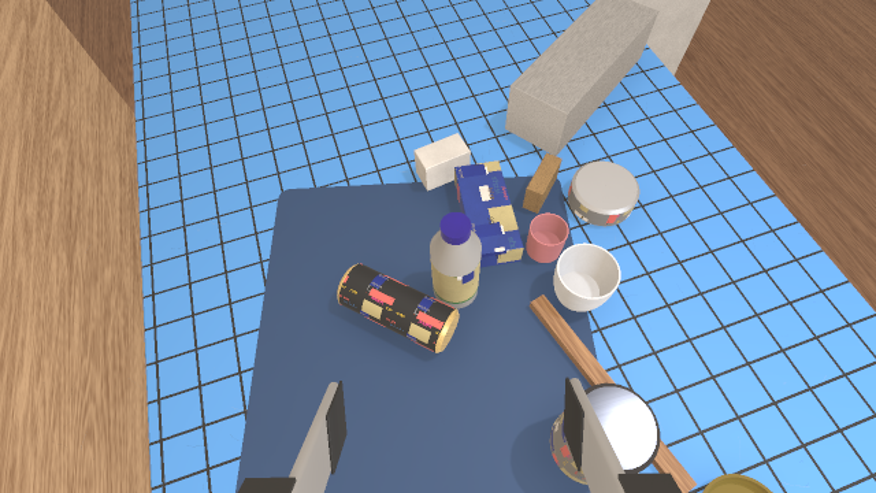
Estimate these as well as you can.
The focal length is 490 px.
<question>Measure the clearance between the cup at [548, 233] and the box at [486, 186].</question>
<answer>1 centimetre</answer>
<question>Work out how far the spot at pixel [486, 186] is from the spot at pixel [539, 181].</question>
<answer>7 centimetres</answer>
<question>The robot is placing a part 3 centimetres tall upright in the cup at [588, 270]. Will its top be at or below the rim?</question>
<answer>yes</answer>
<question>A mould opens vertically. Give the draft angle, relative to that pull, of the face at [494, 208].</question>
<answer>90°</answer>
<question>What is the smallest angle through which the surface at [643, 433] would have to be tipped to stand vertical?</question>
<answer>90°</answer>
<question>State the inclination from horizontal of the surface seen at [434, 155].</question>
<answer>0°</answer>
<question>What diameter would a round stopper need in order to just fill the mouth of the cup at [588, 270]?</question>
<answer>6 centimetres</answer>
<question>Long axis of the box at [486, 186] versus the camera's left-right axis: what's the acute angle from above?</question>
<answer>81°</answer>
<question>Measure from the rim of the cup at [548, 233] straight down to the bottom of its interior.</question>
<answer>4 centimetres</answer>
